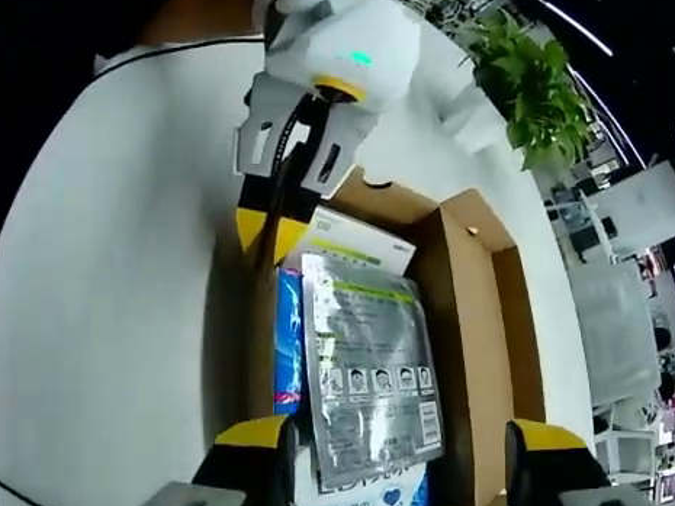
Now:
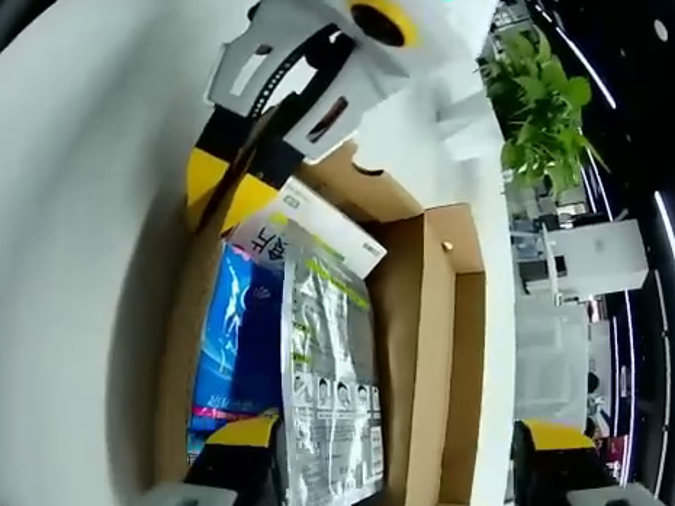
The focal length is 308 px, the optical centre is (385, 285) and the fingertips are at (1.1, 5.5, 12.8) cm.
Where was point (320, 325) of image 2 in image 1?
[348, 328]
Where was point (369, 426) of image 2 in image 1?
[417, 403]
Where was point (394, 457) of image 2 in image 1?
[456, 425]
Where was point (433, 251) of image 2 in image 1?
[458, 238]
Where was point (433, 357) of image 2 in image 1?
[478, 332]
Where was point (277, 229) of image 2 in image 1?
[319, 249]
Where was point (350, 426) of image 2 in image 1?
[393, 405]
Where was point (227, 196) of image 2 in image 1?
[271, 237]
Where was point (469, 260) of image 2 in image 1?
[498, 238]
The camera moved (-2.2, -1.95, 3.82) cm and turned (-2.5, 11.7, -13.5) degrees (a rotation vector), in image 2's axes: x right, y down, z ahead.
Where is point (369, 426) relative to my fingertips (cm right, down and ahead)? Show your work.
Match in image 1: (417, 403)
Lens distortion: too large to triangulate
Estimated depth: about 19.9 cm
Right of the camera: about -1.1 cm
Down from the camera: about 9.9 cm
Offset = (right, down, depth) - fingertips = (-1.1, 9.9, 19.9) - (1.1, 5.5, 12.8) = (-2.2, 4.4, 7.1) cm
Between the fingers? no
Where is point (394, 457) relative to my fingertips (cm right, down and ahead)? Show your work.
Match in image 1: (456, 425)
Lens distortion: too large to triangulate
Estimated depth: about 20.1 cm
Right of the camera: about 0.6 cm
Down from the camera: about 12.7 cm
Offset = (right, down, depth) - fingertips = (0.6, 12.7, 20.1) - (1.1, 5.5, 12.8) = (-0.5, 7.2, 7.3) cm
Between the fingers? no
